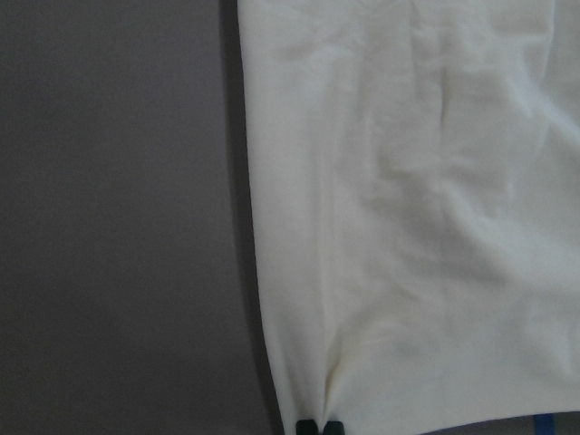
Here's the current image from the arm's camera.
**Distance from camera: which is greater, the surface at 38,62 or the surface at 522,257?**
the surface at 522,257

**I'm checking: the surface at 322,296 further than 10 cm from the camera? Answer yes or no.**
yes

**If I'm looking through this camera, how far away is the surface at 266,83?**
approximately 17.2 cm

**Find the depth of the surface at 226,179.**
approximately 16.8 cm

**distance from the surface at 38,62 to the surface at 266,83?**
approximately 8.6 cm

**What's the spatial distance between the surface at 455,284 and the surface at 522,257?**
approximately 3.8 cm

